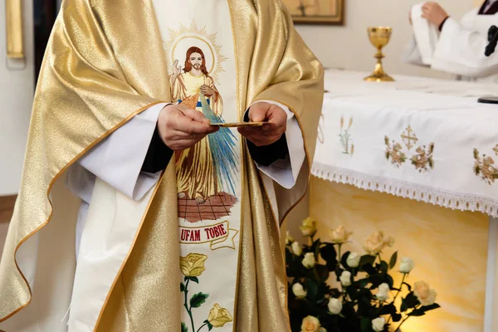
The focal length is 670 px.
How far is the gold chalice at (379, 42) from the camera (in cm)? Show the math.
Edges: (379, 26), (379, 81)
Real size ≈ 27.8 cm
Size in pixels = 81 − 26 = 55 px
Depth = focal length × real size ÷ size in pixels = 670 × 27.8 ÷ 55 = 338.7 cm
